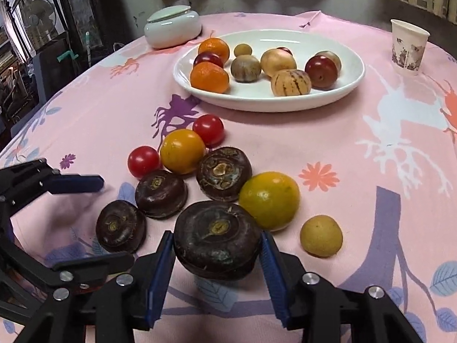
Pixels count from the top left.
[INFO] the similar dark fruit at pixel (x=216, y=243) aperture needed: 4cm
[INFO] the orange fruit at pixel (x=206, y=76) depth from viewpoint: 23cm
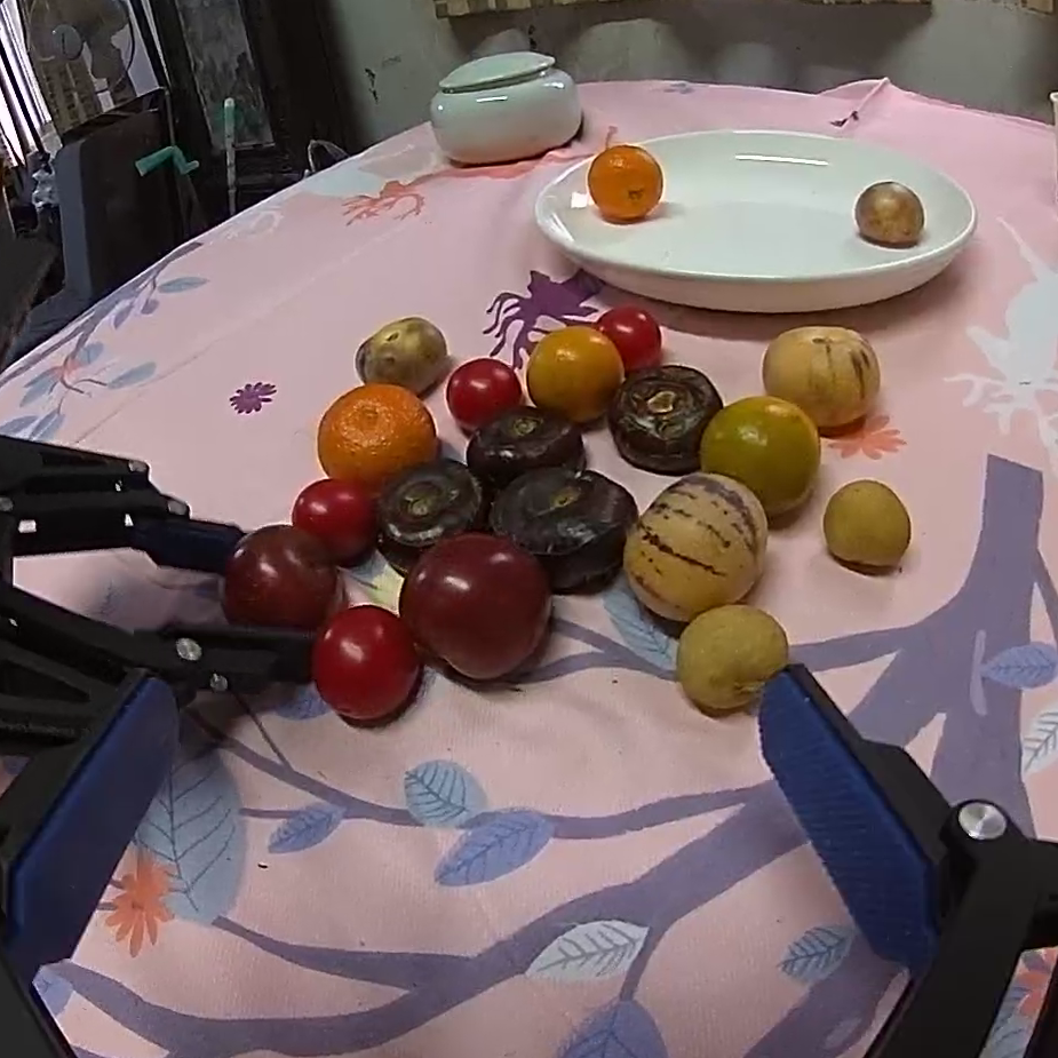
[INFO] the red tomato at pixel (x=364, y=659) aperture needed: 3cm
[INFO] the white pot at pixel (x=510, y=106) depth from viewpoint: 54cm
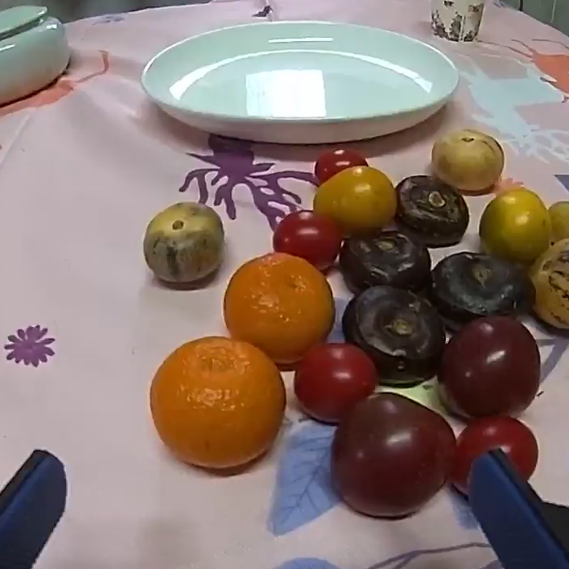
[INFO] the orange at pixel (x=218, y=397) aperture needed: 4cm
[INFO] the white plate depth from viewpoint: 39cm
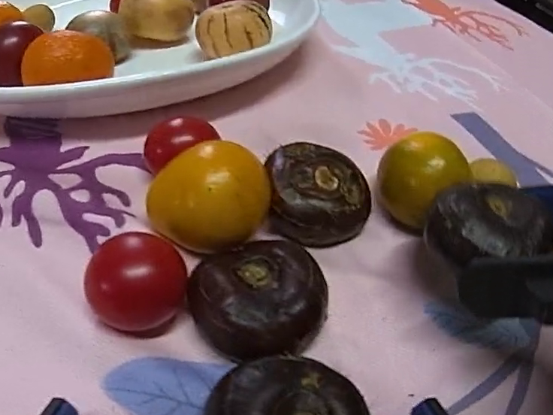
[INFO] the cherry tomato at pixel (x=136, y=278) aperture needed: 3cm
[INFO] the cherry tomato at pixel (x=136, y=278) depth from viewpoint: 13cm
